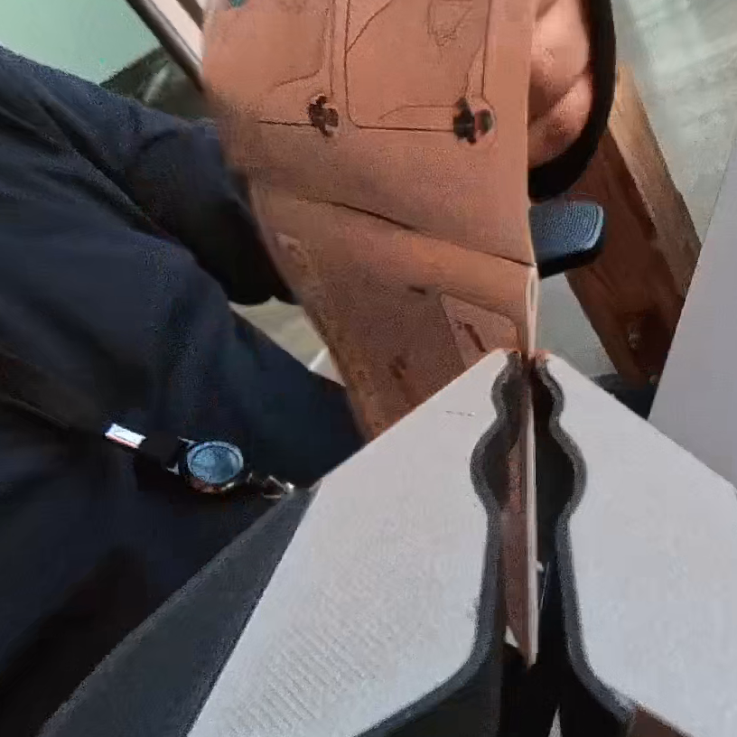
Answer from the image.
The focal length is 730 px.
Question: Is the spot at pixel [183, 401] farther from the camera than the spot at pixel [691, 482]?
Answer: yes

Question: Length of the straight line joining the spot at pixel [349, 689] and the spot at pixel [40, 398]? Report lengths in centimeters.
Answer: 33.4 cm

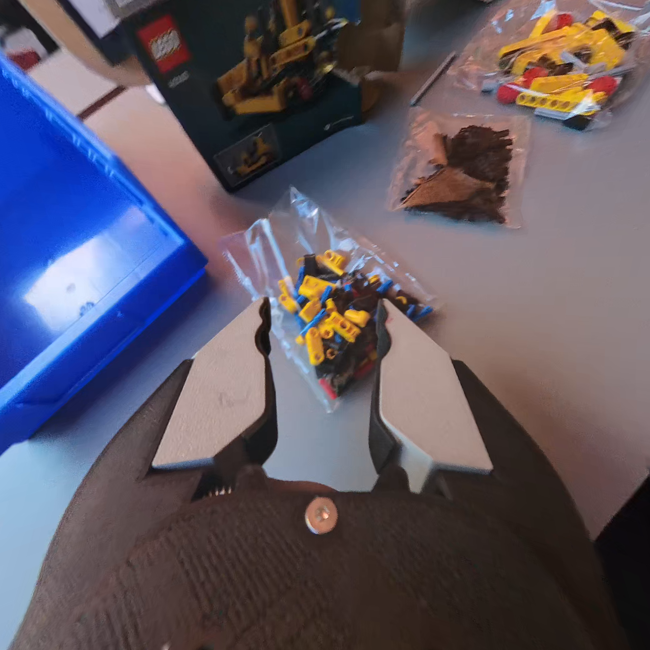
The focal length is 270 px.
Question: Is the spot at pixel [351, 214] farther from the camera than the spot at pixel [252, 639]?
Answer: yes

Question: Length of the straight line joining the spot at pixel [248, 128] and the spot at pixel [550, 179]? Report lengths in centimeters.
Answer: 23.5 cm

